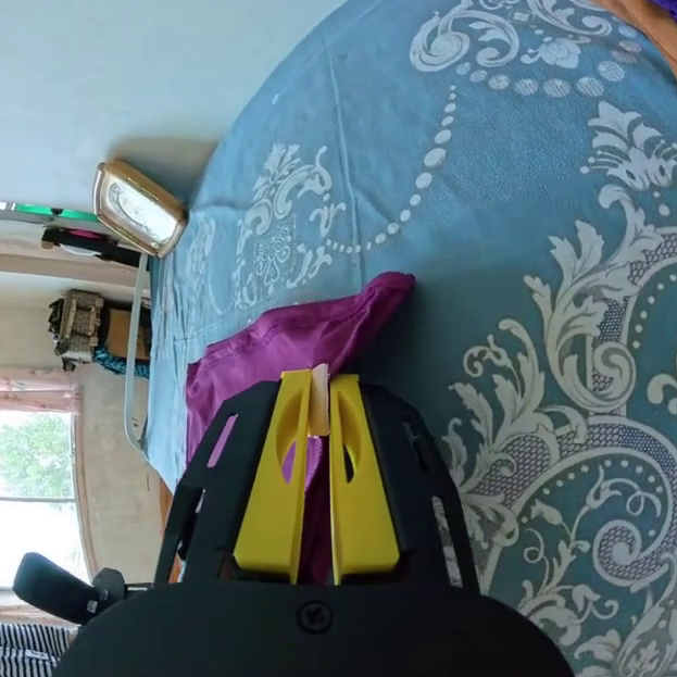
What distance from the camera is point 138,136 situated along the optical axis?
892mm

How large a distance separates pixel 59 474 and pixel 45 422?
0.796 meters

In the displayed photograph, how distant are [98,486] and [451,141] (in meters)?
5.122

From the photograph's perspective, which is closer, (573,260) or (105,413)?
(573,260)

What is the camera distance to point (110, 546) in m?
3.043

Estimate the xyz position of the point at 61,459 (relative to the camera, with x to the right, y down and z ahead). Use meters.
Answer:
(-3.956, 1.559, 2.991)

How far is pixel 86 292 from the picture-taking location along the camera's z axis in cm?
268.2

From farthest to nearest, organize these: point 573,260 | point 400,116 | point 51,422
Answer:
point 51,422
point 400,116
point 573,260

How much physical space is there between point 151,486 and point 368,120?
5.054 meters

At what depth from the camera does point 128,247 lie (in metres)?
1.642

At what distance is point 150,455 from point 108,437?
128.22 inches

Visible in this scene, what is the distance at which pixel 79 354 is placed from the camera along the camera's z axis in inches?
104.32

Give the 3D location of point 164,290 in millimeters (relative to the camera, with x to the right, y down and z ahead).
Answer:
(-822, -251, 1319)

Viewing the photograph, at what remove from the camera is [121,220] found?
4.229 ft

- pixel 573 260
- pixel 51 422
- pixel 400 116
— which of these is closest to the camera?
pixel 573 260

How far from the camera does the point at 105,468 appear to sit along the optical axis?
332.2 centimetres

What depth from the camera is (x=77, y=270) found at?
7.562 feet

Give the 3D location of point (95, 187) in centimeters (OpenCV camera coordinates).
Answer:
(-108.1, -74.3, 105.1)

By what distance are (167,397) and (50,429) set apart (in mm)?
3971

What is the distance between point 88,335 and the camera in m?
2.649

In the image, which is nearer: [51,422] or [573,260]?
[573,260]

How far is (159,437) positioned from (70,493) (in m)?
4.026

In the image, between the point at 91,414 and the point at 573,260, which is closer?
the point at 573,260
